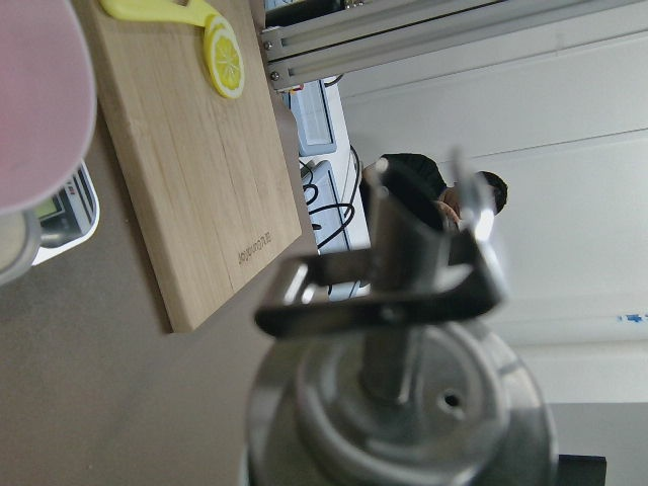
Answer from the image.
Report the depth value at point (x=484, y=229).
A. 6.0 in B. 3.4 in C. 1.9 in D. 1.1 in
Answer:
A
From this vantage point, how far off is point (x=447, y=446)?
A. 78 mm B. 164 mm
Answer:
B
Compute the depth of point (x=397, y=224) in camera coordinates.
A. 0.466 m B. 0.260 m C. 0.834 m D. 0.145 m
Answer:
D
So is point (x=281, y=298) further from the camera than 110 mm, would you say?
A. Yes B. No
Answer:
A
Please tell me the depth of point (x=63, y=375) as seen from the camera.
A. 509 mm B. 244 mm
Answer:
B
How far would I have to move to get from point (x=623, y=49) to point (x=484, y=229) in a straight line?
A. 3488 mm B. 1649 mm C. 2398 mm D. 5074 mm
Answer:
C
